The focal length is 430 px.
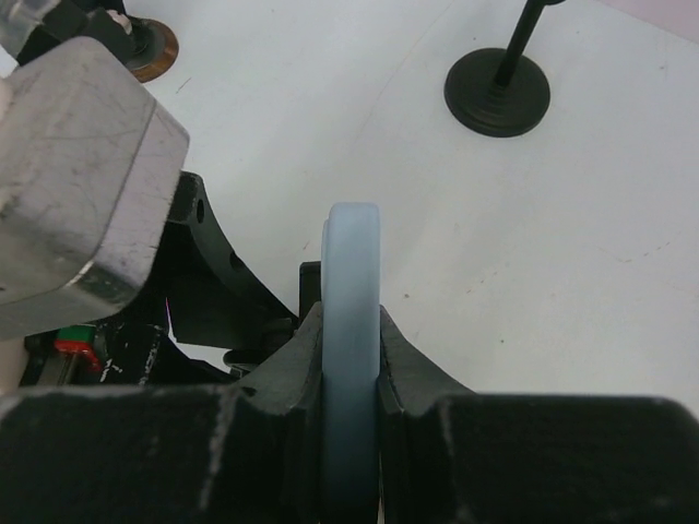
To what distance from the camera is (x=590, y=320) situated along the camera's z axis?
379 millimetres

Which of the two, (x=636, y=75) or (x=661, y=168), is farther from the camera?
(x=636, y=75)

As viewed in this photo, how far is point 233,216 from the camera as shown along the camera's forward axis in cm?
41.3

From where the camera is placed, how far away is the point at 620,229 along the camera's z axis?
16.12 inches

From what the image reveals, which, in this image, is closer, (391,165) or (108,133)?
(108,133)

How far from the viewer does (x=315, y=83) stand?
1.539 ft

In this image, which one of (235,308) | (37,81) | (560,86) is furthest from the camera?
(560,86)

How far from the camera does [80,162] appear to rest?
6.6cm

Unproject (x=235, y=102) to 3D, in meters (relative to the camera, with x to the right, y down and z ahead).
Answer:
(-0.129, -0.177, 0.460)

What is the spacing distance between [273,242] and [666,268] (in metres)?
0.37

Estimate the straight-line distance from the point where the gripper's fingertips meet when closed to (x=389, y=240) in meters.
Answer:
0.26

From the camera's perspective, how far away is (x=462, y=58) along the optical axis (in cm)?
46.5

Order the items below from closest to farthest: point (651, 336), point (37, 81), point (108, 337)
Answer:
point (37, 81)
point (108, 337)
point (651, 336)

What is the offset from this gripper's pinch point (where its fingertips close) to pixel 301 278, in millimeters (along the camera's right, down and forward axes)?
(-21, -11, 29)

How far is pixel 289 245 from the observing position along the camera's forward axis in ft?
1.32

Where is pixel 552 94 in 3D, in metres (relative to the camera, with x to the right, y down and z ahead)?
(0.218, -0.188, 0.466)

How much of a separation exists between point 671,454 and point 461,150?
1.441 feet

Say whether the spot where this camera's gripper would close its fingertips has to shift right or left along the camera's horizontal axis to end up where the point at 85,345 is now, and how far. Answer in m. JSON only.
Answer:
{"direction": "left", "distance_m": 0.068}

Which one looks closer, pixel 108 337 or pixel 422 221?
pixel 108 337

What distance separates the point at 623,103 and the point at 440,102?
20.1 cm

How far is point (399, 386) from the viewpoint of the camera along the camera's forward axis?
0.258ft

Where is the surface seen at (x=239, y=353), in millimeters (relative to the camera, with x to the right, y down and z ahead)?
(-45, 34, 166)

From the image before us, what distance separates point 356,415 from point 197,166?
40.3 cm

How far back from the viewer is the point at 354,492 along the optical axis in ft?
0.27

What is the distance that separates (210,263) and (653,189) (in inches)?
17.98

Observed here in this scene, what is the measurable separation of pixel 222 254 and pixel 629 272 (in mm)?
390

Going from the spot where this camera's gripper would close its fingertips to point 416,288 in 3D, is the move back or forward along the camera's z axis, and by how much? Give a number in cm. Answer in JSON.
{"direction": "forward", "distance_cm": 23.9}
